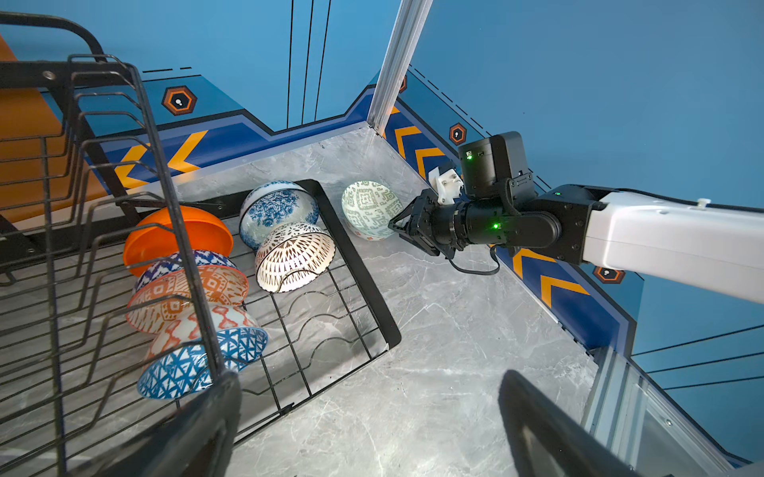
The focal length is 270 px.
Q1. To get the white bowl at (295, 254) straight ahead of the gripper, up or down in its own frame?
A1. down

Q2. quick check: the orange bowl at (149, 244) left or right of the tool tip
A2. left

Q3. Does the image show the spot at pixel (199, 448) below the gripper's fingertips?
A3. yes

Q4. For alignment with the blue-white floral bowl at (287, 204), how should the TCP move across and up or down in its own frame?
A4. 13.5 centimeters to the left, 6.9 centimeters down

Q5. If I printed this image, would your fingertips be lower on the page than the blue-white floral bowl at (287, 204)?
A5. yes

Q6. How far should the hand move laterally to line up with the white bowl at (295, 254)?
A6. 10.6 centimeters to the left

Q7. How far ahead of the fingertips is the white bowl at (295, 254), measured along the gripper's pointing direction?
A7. 27.0 centimeters

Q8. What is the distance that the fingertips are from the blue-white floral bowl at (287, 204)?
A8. 38.7 centimeters

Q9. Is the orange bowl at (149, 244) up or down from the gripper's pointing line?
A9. down

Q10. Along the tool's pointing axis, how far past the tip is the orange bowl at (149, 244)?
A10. 21.1 centimeters

